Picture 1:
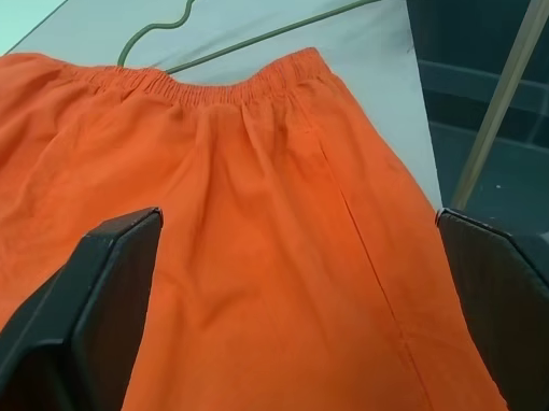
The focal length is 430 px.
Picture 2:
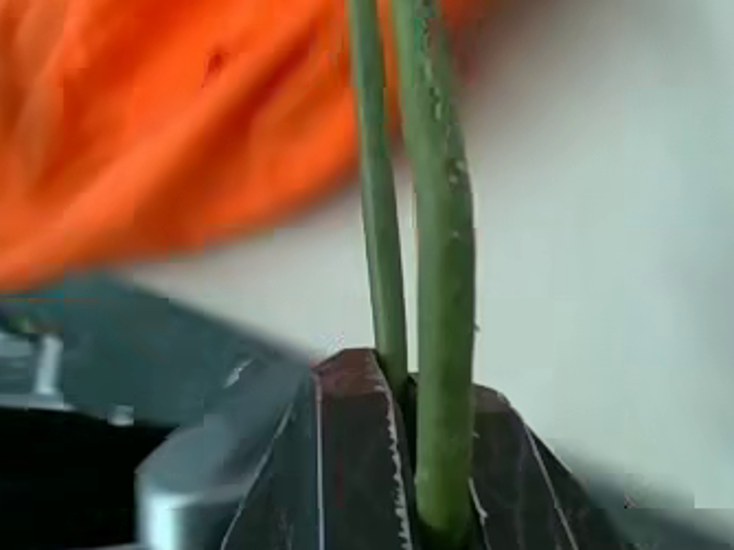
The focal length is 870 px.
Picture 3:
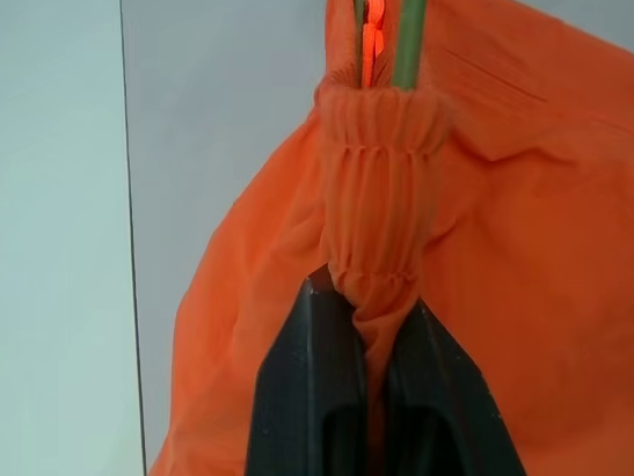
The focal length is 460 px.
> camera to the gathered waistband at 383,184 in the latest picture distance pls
Maybe 6.2 centimetres.
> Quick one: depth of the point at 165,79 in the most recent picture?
39.6 centimetres, roughly.
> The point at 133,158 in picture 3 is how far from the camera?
It's roughly 37.5 centimetres from the lens.
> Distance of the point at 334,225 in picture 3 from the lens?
Close to 6.7 centimetres.
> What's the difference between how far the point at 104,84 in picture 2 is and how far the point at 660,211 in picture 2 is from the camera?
12.0 centimetres behind.
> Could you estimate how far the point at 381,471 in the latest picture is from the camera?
Close to 6.7 centimetres.
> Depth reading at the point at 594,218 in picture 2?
It's roughly 17.3 centimetres from the lens.
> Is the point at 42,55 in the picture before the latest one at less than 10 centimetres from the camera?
Nope
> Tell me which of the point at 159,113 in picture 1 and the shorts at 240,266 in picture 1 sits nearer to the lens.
It looks like the shorts at 240,266 in picture 1 is nearer.
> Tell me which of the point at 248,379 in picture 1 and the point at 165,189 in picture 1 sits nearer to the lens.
The point at 248,379 in picture 1 is closest.
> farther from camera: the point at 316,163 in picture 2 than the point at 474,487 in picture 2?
Yep
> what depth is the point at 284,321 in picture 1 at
18.3 centimetres or so.
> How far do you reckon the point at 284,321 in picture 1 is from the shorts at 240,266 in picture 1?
3.5 centimetres
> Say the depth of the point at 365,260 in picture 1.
Somewhere near 20.2 centimetres.
